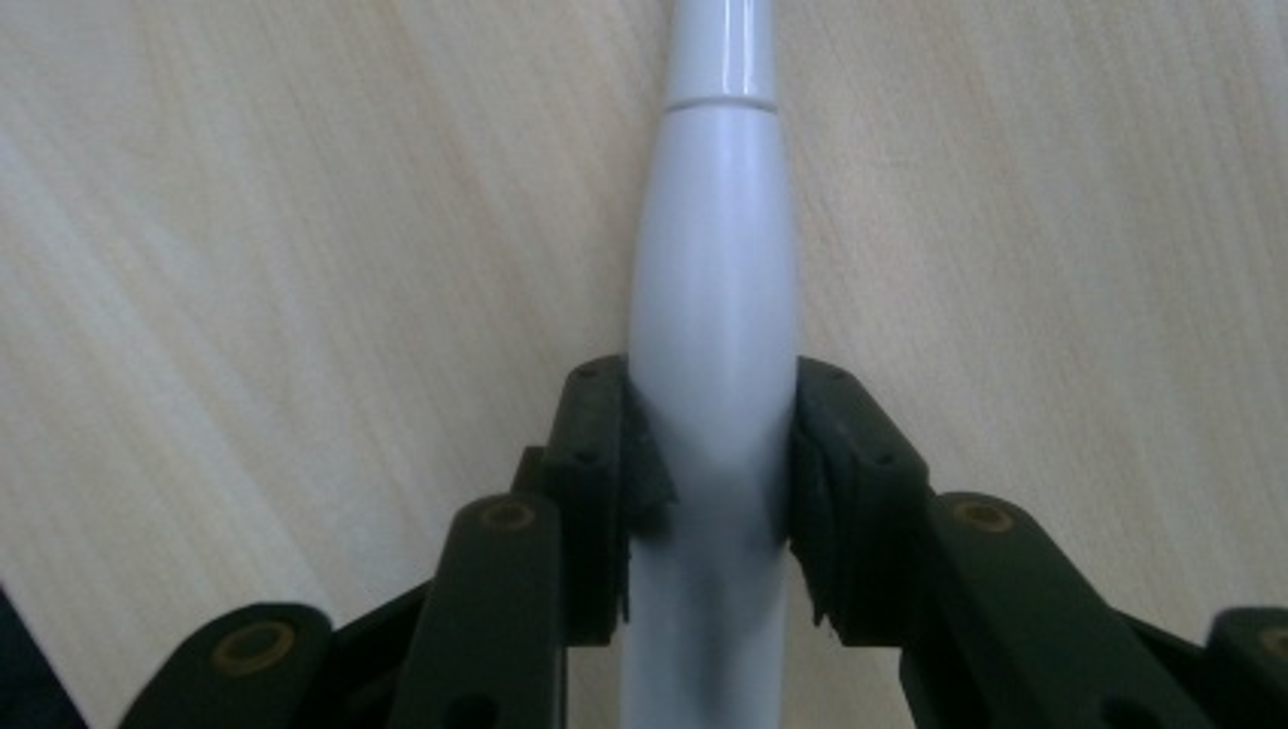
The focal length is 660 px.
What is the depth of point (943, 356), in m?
0.118
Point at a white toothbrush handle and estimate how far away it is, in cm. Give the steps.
Position in the image: (715, 378)
Endpoints: (629, 363), (793, 366)
Size in the image = √((793 − 629)² + (366 − 363)²) = 164 px
Actual size ≈ 2.2 cm
Distance = focal length × actual size ÷ size in the image = 660 × 2.2 ÷ 164 = 8.9 cm
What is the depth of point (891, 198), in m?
0.114
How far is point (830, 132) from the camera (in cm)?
11.2
